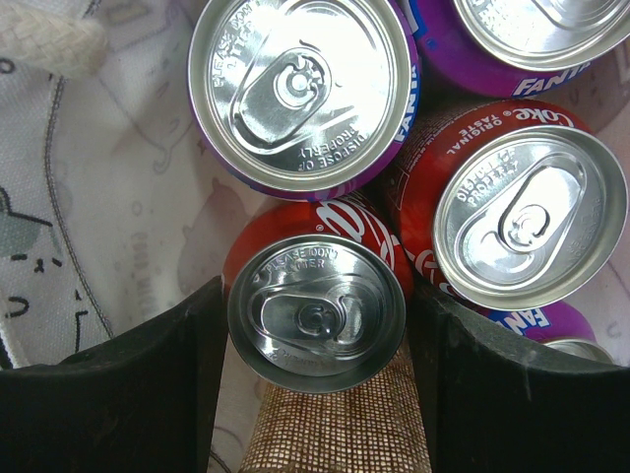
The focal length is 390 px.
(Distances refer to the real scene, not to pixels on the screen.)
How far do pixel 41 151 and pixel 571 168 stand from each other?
132 mm

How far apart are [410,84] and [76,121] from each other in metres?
0.082

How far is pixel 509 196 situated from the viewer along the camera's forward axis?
103mm

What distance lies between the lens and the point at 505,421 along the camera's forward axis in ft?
0.220

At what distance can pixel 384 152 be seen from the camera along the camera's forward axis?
101 mm

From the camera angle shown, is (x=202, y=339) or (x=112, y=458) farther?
(x=202, y=339)

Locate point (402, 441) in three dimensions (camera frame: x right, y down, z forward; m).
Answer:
(0.030, 0.075, 0.144)

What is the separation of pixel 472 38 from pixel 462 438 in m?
0.092

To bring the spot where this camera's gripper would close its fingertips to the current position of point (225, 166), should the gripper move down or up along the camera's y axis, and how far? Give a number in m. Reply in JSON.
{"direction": "up", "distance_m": 0.036}

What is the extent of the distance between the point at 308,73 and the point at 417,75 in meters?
0.027

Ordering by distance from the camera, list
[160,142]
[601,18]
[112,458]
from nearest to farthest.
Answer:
[112,458] → [601,18] → [160,142]

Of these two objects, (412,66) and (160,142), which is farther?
(160,142)

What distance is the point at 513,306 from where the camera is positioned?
0.115m

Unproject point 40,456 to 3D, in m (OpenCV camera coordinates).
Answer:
(-0.037, 0.029, 0.051)

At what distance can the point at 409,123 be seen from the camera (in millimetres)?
100

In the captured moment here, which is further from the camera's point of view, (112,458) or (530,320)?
(530,320)

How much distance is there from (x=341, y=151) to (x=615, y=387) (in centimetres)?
7.4

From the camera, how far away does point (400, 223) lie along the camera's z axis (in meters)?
0.123

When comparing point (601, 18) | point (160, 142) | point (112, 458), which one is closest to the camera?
point (112, 458)

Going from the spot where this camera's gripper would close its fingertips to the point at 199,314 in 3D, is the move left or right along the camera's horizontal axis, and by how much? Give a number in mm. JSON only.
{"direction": "left", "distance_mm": 32}

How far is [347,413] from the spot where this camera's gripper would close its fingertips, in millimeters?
54

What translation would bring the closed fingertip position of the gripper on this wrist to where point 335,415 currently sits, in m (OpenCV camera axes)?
(0.007, 0.053, 0.003)

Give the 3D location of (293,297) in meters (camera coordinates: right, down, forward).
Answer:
(-0.008, 0.016, 0.112)

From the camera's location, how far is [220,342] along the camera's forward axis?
125mm

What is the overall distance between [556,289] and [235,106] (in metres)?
0.106

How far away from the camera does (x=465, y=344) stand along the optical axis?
8.6 centimetres

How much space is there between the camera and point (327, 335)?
0.116 metres
